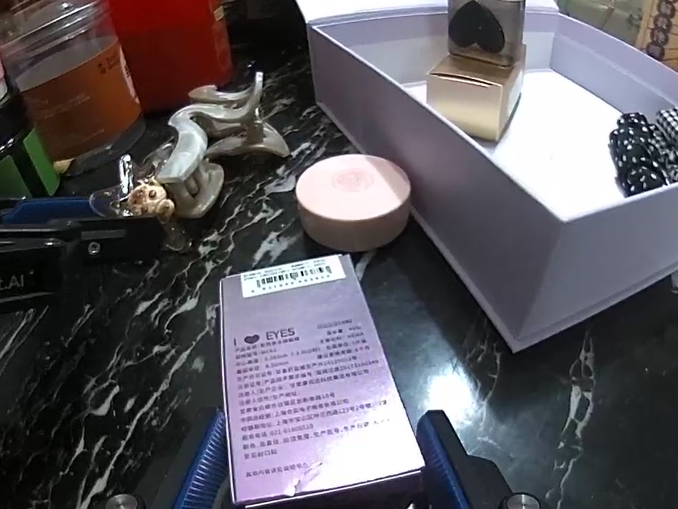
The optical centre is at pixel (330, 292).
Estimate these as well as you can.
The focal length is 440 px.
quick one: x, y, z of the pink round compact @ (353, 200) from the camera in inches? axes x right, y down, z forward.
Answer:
(0.5, -1.6, 7.0)
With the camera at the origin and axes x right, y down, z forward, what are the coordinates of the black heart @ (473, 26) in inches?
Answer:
(3.4, -6.2, 8.2)
